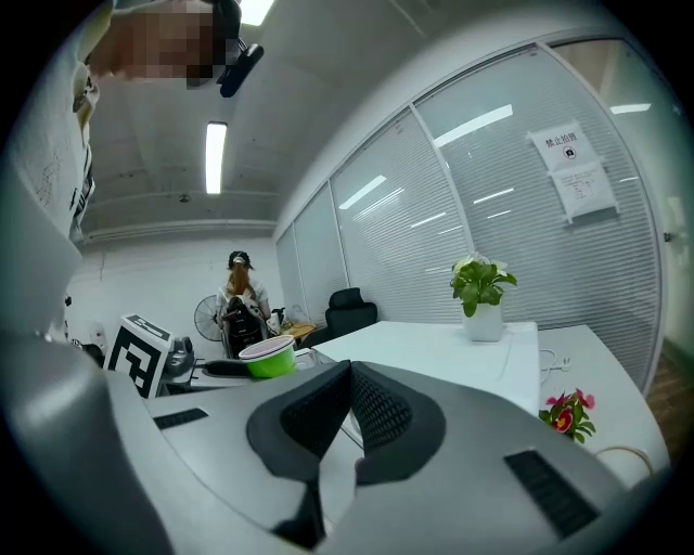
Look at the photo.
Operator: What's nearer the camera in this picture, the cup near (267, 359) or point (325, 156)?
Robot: The cup near (267, 359).
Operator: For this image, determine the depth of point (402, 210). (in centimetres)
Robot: 112.0 cm.
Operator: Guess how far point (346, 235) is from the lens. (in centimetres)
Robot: 162.7 cm.
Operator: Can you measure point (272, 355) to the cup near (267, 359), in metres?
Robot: 0.008 m.
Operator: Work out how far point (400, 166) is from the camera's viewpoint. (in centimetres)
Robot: 106.8 cm.
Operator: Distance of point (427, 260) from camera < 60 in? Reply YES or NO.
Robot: YES.
